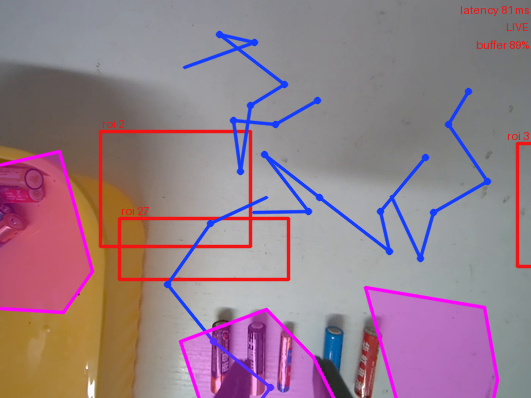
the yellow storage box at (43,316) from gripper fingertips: 20.5 cm
